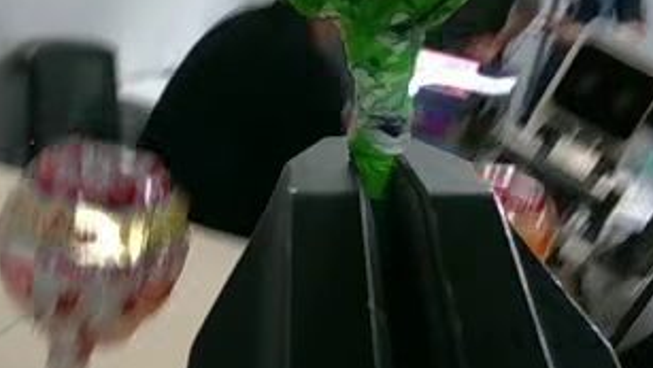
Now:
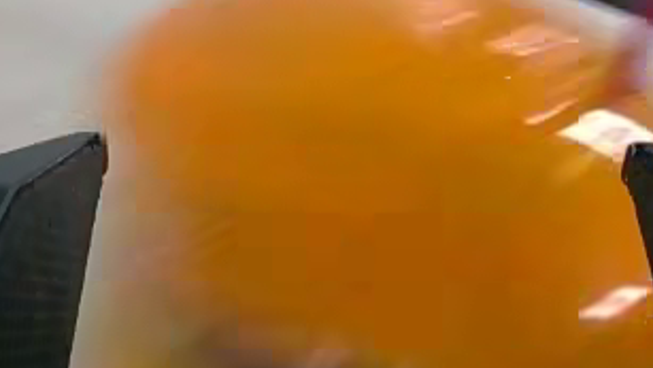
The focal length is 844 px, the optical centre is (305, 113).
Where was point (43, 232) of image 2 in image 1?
on the gripper
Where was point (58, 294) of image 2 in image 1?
on the gripper
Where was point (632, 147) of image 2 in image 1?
on the gripper
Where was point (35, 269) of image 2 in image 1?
on the gripper
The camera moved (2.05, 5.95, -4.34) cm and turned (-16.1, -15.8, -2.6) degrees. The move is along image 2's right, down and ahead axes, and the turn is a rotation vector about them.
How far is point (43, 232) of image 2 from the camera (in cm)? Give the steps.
Match in image 1: it moves with the camera, so can't triangulate
Depth: about 8.0 cm
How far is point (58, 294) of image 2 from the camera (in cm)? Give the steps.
Match in image 1: it moves with the camera, so can't triangulate
Depth: about 8.4 cm
